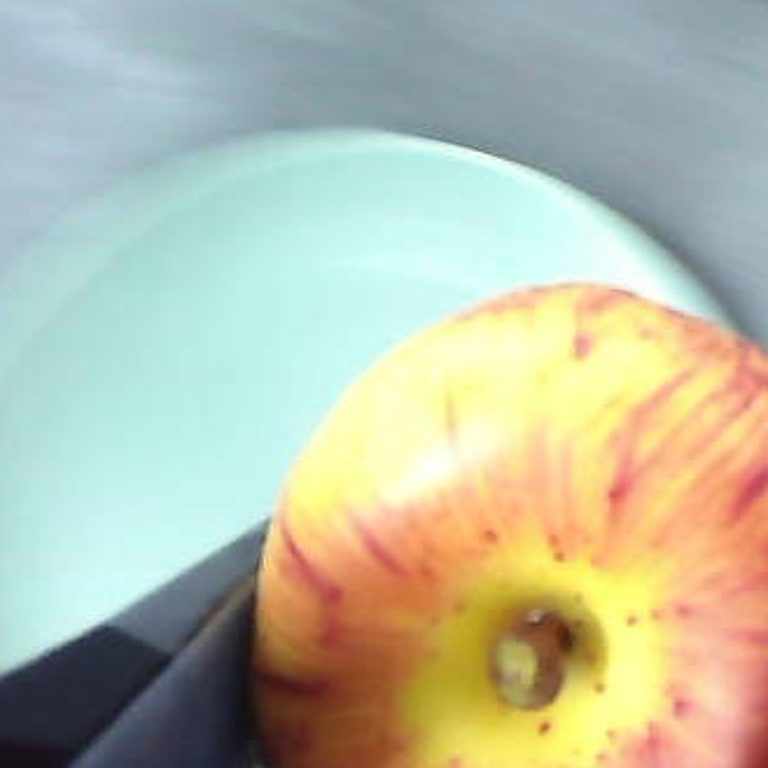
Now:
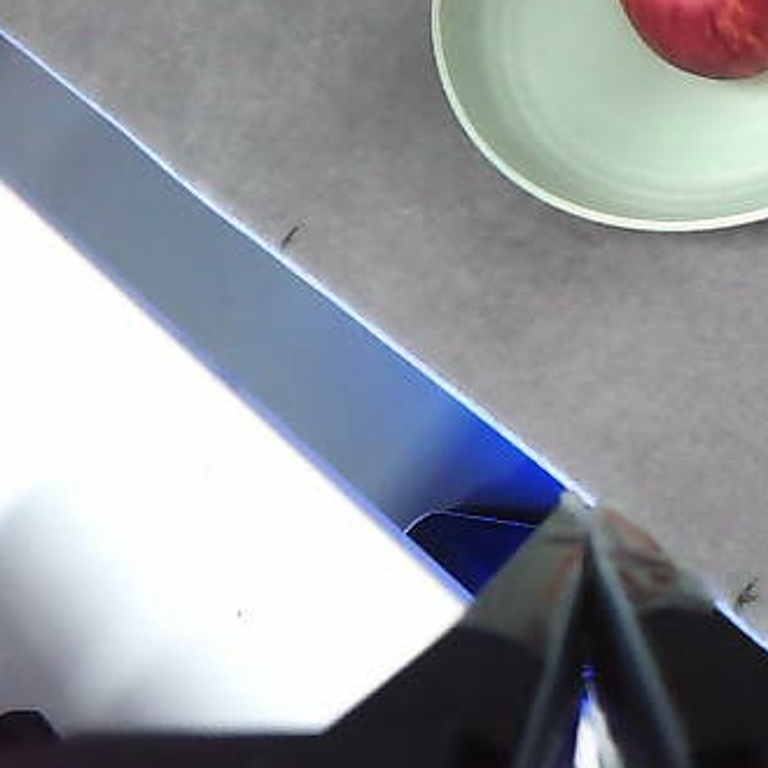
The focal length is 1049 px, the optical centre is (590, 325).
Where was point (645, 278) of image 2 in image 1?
out of view
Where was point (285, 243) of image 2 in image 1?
out of view
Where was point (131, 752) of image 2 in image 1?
on the gripper
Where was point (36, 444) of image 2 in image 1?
out of view
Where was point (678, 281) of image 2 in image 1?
out of view
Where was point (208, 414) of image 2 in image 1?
out of view
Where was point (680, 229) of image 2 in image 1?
out of view
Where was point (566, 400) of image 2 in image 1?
out of view
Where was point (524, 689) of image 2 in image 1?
on the gripper
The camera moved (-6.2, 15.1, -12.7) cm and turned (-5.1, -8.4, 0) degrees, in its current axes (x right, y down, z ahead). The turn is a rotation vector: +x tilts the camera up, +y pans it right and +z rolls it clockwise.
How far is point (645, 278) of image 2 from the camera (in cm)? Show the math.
Match in image 1: out of view, so can't triangulate
Estimated depth ≈ 36.7 cm
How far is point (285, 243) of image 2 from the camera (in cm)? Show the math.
Match in image 1: out of view, so can't triangulate
Estimated depth ≈ 40.7 cm
